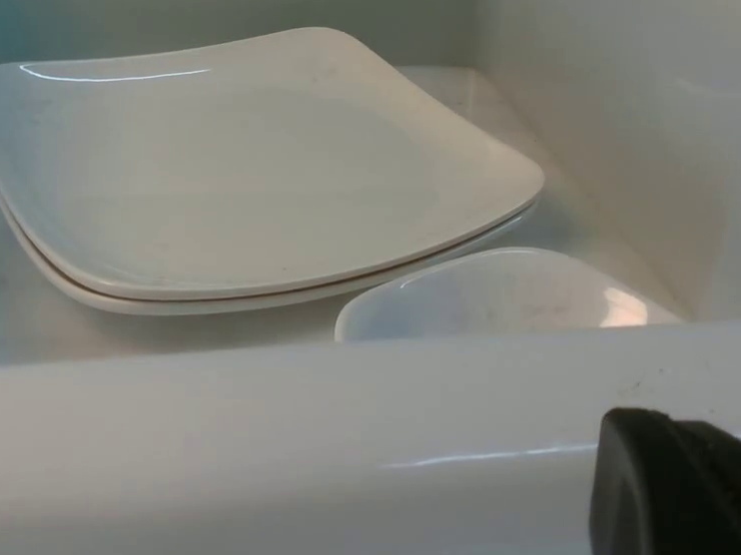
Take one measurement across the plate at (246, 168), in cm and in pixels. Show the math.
Actual span ≈ 25.2 cm
Opposite edges: (3, 195), (492, 137)
Span in the image = √((492 - 3)² + (195 - 137)²) = 492 px
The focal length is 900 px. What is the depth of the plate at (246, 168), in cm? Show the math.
Distance from the camera = focal length × actual span / span in the image = 900 × 25.2 / 492 = 46.1 cm
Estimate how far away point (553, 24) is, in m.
0.512
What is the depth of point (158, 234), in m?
0.405
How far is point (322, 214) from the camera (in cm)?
43.3
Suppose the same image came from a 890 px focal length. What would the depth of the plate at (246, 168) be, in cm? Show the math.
Distance from the camera = focal length × actual span / span in the image = 890 × 25.2 / 492 = 45.6 cm
